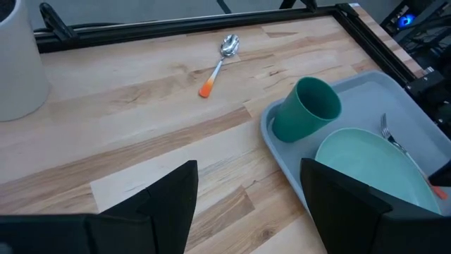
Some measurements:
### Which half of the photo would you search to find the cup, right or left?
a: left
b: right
b

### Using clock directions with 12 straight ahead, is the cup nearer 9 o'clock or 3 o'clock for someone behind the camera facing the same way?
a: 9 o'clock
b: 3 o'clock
b

